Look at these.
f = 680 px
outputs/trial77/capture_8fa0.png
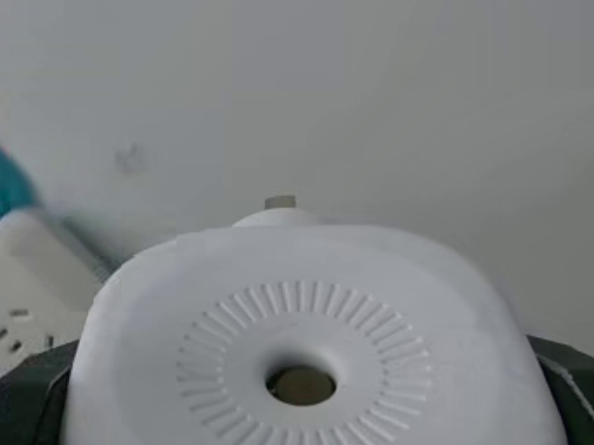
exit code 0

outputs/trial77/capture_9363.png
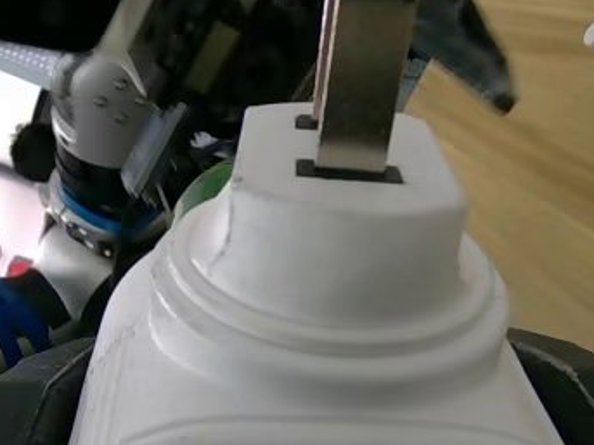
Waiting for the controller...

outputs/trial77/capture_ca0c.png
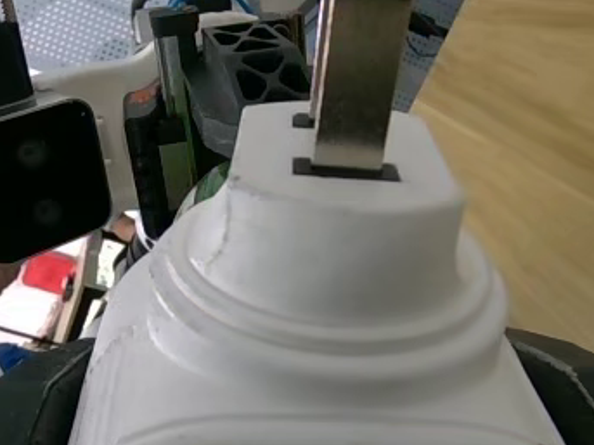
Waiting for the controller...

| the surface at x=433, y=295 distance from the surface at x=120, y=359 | 3.3 cm. |
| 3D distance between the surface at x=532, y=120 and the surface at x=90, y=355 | 51.8 cm. |
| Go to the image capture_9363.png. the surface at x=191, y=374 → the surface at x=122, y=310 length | 1.7 cm. |
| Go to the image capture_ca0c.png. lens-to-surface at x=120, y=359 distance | 6.9 cm. |
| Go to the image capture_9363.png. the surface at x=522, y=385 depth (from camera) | 7.2 cm. |
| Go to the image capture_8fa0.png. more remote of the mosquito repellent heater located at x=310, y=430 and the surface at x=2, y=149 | The surface at x=2, y=149. |
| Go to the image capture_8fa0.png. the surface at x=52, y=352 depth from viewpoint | 8.6 cm. |
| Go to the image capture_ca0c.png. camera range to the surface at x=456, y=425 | 6.3 cm. |
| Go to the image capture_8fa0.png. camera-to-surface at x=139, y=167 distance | 25.9 cm. |
